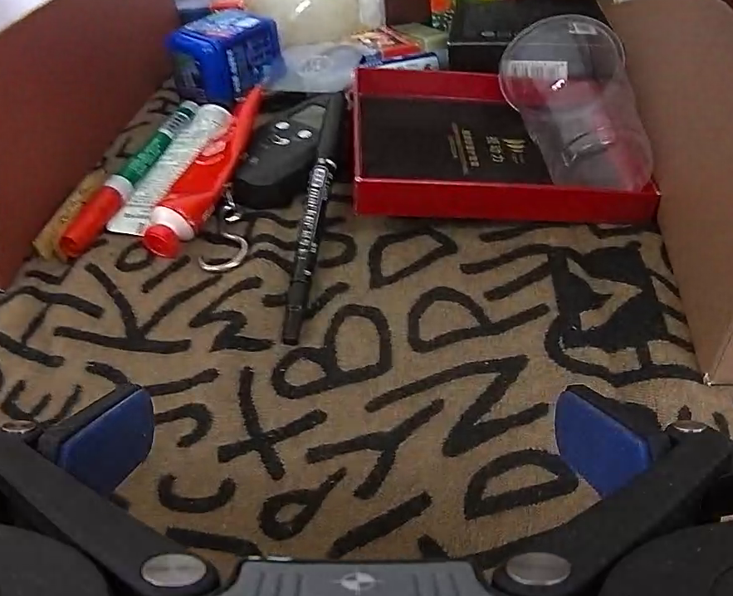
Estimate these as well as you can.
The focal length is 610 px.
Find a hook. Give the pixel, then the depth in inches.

(278, 163), 11.4 in

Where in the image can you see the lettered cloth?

(341, 366)

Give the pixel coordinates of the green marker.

(133, 176)

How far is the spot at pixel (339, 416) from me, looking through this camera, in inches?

approx. 8.3 in

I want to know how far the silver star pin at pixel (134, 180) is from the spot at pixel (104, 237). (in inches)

no silver star pin visible

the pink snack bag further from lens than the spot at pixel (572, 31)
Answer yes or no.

not found

